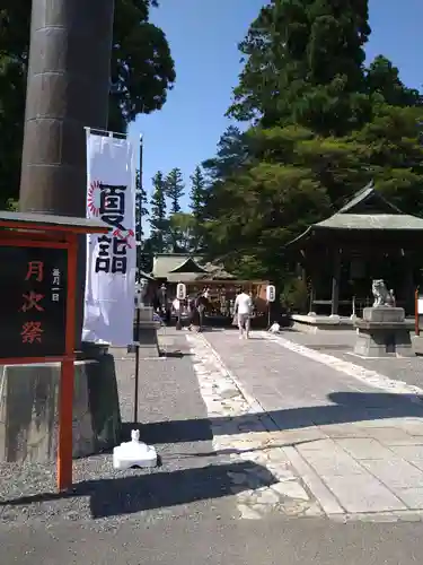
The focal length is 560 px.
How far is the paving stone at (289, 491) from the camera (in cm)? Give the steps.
Opposite edges: (270, 487), (305, 491)
True size ≈ 28.8 cm
Size in pixels = √((305 - 270)² + (491 - 487)²) = 35 px
Distance = focal length · true size / size in pixels = 560 · 28.8 / 35 = 460.8 cm
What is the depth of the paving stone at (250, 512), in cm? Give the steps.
Opposite edges: (237, 506), (261, 517)
True size ≈ 19.4 cm
Size in pixels = √((261 - 237)² + (517 - 506)²) = 26 px
Distance = focal length · true size / size in pixels = 560 · 19.4 / 26 = 417.8 cm
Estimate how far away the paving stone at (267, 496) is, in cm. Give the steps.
Opposite edges: (256, 495), (278, 495)
True size ≈ 17.4 cm
Size in pixels = 278 - 256 = 22 px
Distance = focal length · true size / size in pixels = 560 · 17.4 / 22 = 442.9 cm
